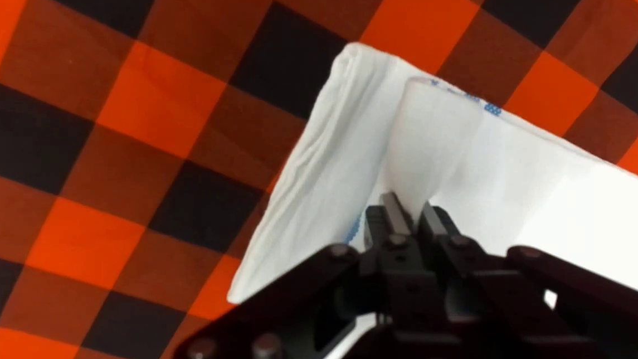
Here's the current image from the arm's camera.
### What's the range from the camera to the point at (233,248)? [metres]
0.212 m

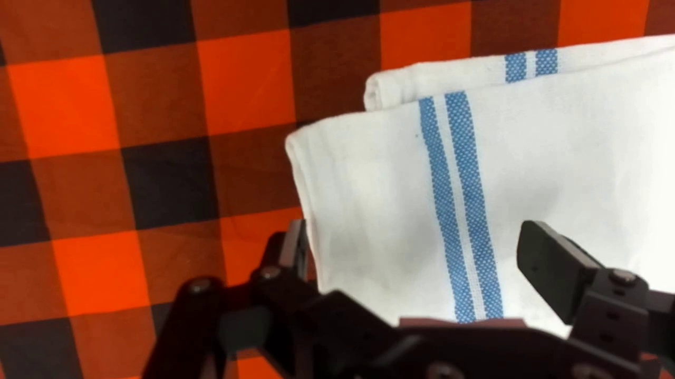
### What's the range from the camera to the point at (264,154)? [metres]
0.180 m

